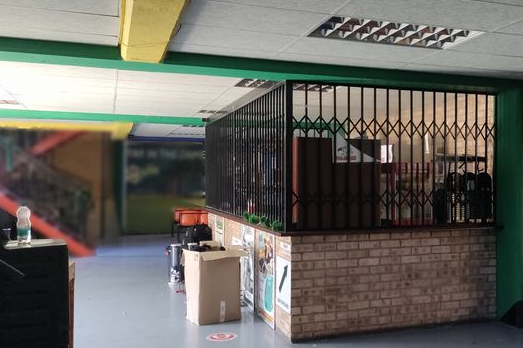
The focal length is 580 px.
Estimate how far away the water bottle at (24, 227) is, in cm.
297.0
